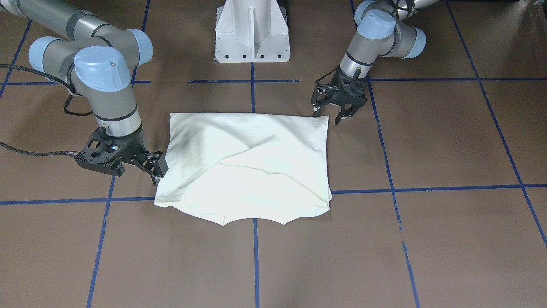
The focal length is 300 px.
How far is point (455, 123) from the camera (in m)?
0.967
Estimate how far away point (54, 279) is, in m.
0.724
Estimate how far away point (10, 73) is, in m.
0.958
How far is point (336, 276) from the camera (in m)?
0.752
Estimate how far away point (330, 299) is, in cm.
72.9
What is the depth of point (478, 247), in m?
0.803
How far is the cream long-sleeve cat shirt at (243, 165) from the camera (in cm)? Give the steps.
Endpoints: (243, 112), (243, 218)
Physical size ~ 32.3 cm
Apparent size = 218 - 112 = 106 px
Depth = focal length * physical size / apparent size = 300 * 32.3 / 106 = 91.4 cm
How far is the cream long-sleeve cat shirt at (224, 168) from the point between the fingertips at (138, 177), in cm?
22.1
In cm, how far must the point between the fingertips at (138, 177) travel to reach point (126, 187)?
14.1
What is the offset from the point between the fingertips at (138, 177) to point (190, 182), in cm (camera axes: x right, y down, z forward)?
9.4, 2.0, 11.0
